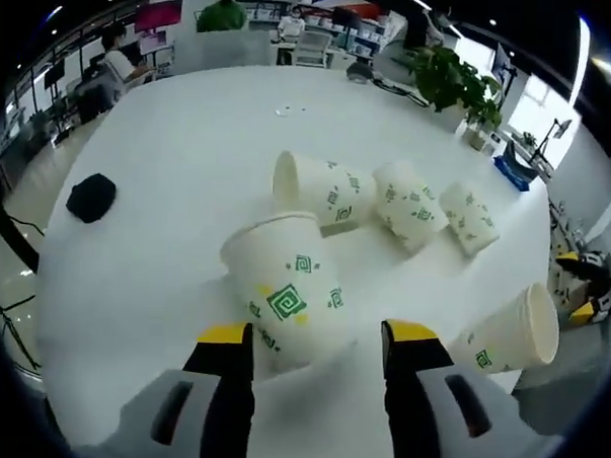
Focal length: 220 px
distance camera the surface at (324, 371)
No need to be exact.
0.13 meters
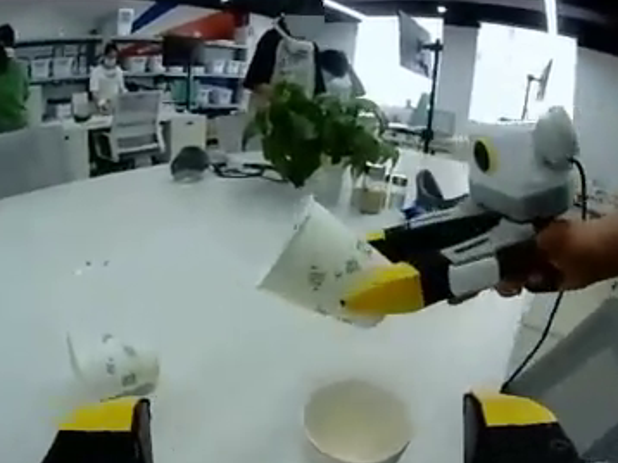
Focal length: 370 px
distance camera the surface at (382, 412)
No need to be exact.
0.22 meters
